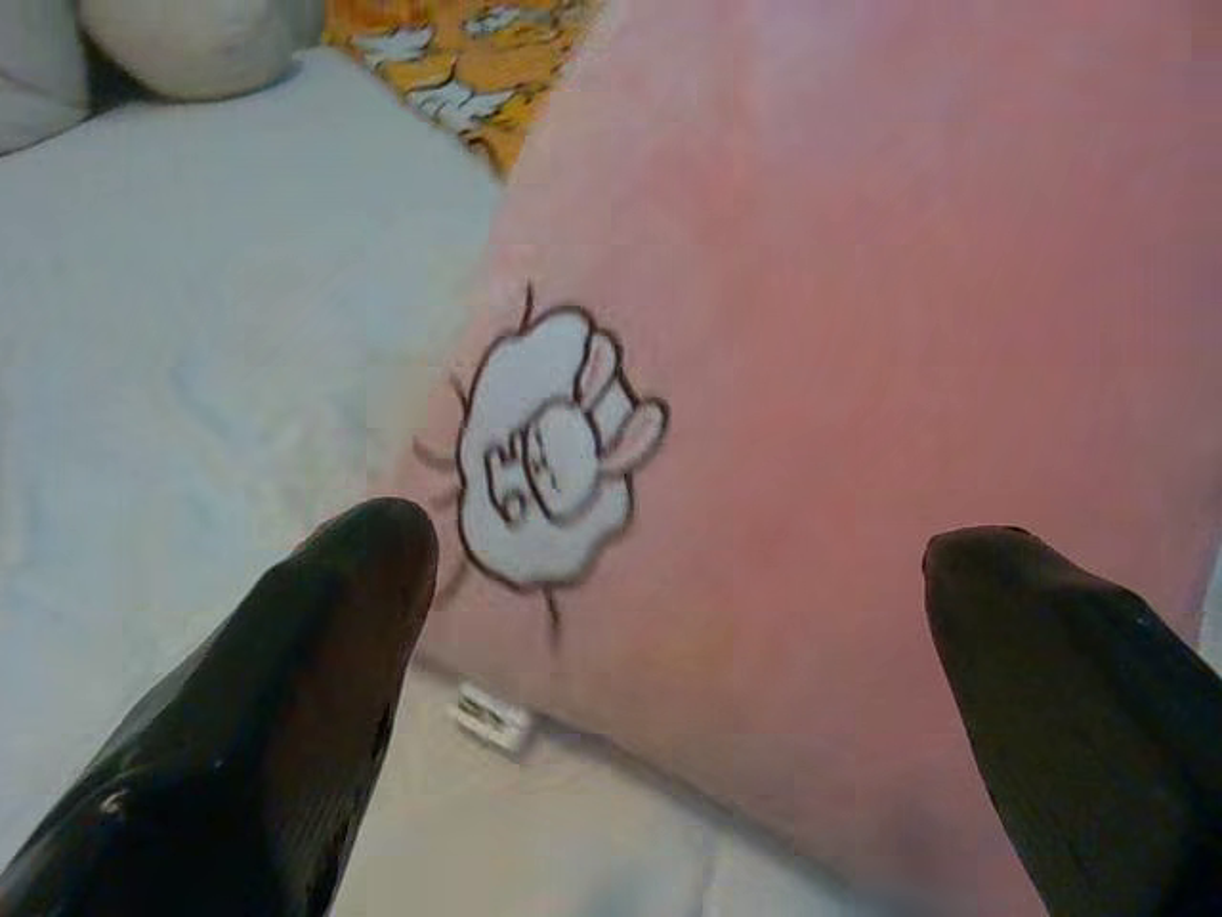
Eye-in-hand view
- length (the little white cartoon sheep) (centimeters): 8.1
